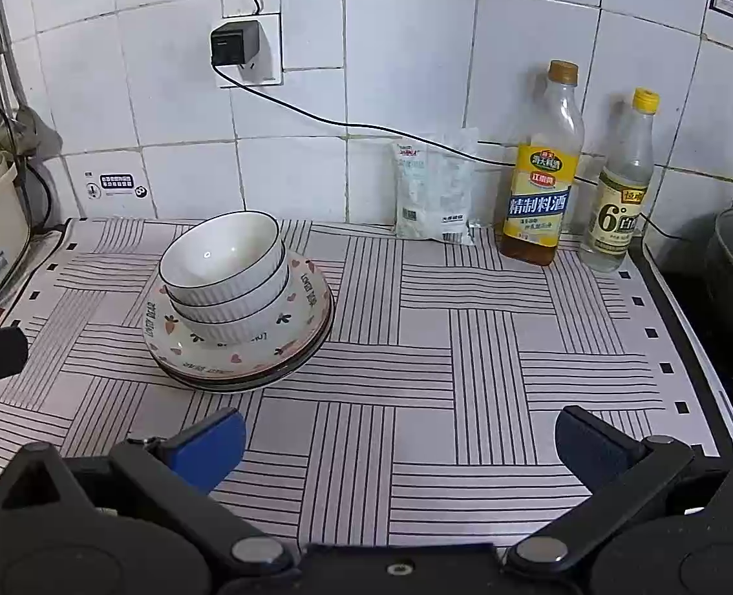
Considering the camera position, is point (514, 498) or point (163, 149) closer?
point (514, 498)

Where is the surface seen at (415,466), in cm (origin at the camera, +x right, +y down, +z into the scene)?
(3.8, 13.4, 36.7)

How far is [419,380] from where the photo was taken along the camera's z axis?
435 millimetres

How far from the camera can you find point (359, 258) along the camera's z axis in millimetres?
572

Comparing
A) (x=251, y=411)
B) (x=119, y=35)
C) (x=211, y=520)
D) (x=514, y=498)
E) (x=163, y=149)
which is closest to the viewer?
(x=211, y=520)

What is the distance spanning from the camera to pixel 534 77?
0.490 metres

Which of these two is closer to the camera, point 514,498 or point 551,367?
point 514,498

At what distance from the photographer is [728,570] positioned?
0.134ft

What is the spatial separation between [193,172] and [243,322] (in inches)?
11.82

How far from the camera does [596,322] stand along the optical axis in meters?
0.491

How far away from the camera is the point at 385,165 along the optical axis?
58.0cm

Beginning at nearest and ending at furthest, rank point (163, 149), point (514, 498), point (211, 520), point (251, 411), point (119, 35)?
1. point (211, 520)
2. point (514, 498)
3. point (251, 411)
4. point (119, 35)
5. point (163, 149)

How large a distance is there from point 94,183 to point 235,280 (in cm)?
41.0

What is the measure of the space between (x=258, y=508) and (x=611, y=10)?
23.69 inches

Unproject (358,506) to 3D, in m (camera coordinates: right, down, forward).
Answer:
(-0.008, 0.157, 0.343)

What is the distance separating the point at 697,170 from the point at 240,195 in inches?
24.45

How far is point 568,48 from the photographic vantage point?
18.10 inches

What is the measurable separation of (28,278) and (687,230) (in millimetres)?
937

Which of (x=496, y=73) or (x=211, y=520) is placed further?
(x=496, y=73)

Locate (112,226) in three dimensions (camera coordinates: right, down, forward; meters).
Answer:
(-0.359, -0.099, 0.613)

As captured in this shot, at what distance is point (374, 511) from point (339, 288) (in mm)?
259

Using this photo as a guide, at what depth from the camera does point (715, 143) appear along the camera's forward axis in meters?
0.505

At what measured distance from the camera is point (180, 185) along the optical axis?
60.8 cm
